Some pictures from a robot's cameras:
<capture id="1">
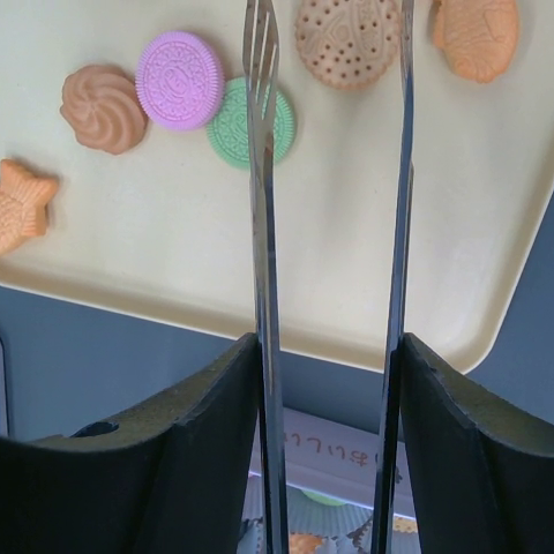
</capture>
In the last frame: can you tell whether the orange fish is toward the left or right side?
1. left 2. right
1.
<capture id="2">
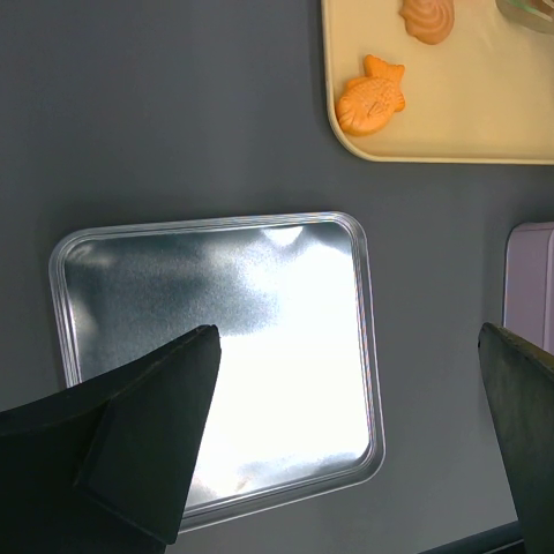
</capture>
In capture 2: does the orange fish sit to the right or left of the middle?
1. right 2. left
1.
